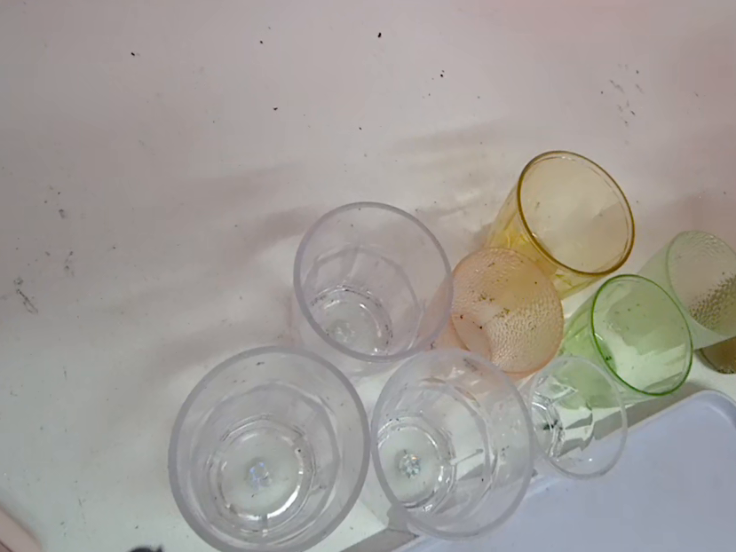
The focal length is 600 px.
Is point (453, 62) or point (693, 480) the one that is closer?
point (693, 480)

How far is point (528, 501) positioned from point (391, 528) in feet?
0.292

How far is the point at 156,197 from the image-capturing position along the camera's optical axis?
399 millimetres

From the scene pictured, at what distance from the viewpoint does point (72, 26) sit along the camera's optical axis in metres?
0.432

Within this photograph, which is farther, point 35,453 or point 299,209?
point 299,209

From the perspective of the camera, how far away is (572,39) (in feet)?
1.806

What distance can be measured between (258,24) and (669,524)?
0.452m

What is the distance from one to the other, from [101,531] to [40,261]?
0.144 m

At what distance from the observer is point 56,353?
0.353 metres

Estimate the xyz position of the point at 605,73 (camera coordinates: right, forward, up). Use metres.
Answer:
(0.234, 0.544, 0.185)

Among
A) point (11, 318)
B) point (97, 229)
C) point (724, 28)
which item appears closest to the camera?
point (11, 318)

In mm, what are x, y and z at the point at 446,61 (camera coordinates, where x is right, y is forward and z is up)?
(70, 500, 173)

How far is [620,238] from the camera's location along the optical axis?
1.185 ft

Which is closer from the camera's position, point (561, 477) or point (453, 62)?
point (561, 477)

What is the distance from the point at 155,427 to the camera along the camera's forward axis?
0.348 meters

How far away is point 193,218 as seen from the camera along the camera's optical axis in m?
0.398

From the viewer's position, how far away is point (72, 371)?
1.149 ft

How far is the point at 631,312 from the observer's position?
35.6cm

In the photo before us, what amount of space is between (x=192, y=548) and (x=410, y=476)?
0.122m

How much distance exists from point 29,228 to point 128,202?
5.2cm

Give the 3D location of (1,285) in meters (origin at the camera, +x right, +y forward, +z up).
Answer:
(-0.196, 0.360, -0.004)

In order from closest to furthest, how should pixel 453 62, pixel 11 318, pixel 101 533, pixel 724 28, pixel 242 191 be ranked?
pixel 101 533 → pixel 11 318 → pixel 242 191 → pixel 453 62 → pixel 724 28

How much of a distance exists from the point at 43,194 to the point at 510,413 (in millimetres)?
298
